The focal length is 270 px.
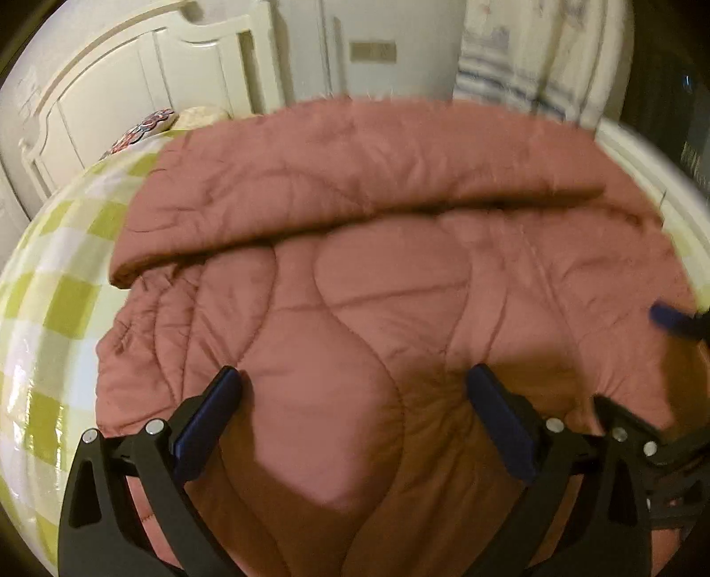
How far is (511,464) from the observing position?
62 millimetres

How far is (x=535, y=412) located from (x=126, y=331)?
182 mm

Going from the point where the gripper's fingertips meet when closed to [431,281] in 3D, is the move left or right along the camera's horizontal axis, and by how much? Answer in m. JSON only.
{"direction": "right", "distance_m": 0.035}

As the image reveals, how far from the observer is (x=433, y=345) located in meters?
0.099

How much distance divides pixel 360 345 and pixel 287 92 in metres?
1.056

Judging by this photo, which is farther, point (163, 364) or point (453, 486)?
point (163, 364)

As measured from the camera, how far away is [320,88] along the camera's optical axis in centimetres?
80.5

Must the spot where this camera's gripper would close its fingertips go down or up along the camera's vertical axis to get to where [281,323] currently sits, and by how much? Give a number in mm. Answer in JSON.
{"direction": "up", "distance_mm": 22}

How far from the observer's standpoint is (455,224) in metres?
0.139

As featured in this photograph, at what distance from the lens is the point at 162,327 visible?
0.108 m

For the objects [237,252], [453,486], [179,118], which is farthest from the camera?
[179,118]

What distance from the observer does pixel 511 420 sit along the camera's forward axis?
0.225 feet

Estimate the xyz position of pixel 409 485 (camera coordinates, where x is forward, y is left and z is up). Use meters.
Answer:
(0.077, -0.020, -0.068)

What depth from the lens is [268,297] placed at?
0.117 m

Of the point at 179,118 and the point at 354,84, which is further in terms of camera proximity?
the point at 354,84

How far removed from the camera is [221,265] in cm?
13.0

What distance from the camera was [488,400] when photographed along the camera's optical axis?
0.277ft

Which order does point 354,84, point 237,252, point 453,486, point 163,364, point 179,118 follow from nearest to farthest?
1. point 453,486
2. point 163,364
3. point 237,252
4. point 179,118
5. point 354,84

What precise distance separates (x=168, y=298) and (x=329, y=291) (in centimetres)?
8.5

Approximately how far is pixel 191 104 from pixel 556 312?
115.8 centimetres

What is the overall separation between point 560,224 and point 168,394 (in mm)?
240

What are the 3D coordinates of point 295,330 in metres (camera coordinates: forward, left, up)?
(0.107, 0.023, -0.015)

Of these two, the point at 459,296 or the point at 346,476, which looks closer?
the point at 346,476

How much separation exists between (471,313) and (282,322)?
0.077 m

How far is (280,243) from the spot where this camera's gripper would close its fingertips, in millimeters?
71

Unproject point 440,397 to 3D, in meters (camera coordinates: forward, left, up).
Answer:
(0.095, -0.033, -0.040)

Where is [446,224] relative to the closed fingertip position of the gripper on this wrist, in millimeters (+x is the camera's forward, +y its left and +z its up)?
(9, -51, 71)
